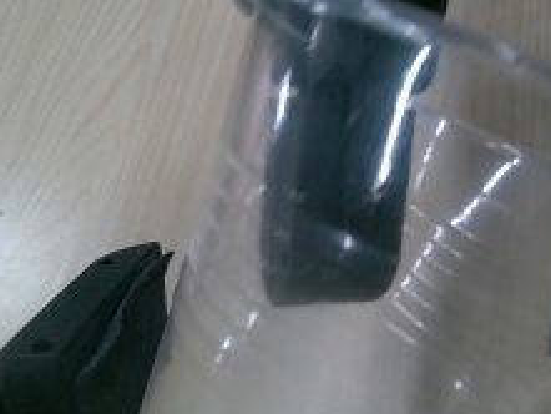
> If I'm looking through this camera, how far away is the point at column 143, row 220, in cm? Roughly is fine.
23 centimeters
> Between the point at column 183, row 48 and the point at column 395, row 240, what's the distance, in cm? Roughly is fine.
23 centimeters
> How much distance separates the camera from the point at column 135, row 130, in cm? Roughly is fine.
26 centimeters
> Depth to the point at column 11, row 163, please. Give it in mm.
281 millimeters
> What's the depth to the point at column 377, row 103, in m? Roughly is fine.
0.08 meters
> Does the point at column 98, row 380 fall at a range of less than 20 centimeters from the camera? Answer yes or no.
Yes
